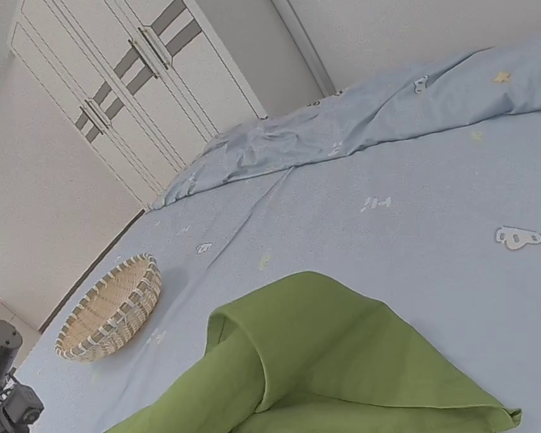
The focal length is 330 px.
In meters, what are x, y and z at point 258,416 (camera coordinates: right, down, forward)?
(-0.014, 0.169, 0.248)

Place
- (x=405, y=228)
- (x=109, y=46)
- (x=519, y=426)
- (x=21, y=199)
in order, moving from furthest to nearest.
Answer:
(x=21, y=199) > (x=109, y=46) > (x=405, y=228) > (x=519, y=426)

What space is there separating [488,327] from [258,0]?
5.858ft

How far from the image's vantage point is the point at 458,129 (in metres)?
0.56

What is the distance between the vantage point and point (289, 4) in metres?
1.61

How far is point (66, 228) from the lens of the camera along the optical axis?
10.204 feet

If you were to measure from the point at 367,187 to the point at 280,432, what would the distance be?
425 mm

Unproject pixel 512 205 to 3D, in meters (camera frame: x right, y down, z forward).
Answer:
(0.286, -0.027, 0.335)

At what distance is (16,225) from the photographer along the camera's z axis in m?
2.78

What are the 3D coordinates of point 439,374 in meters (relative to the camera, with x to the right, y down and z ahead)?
(0.129, 0.117, 0.210)

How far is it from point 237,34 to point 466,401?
1593 millimetres

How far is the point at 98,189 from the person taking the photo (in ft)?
10.74

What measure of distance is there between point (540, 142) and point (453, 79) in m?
0.27

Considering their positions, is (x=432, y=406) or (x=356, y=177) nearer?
(x=432, y=406)

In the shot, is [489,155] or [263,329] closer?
[263,329]

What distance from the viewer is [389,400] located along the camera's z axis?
8.33 inches

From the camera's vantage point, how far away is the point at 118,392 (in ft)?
1.56

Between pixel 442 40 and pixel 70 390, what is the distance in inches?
72.19

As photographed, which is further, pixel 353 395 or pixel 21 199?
pixel 21 199

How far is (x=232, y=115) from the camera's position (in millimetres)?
1608

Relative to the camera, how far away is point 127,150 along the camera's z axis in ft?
7.26

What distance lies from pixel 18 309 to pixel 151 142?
7.266 feet

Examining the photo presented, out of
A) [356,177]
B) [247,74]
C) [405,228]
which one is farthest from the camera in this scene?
[247,74]
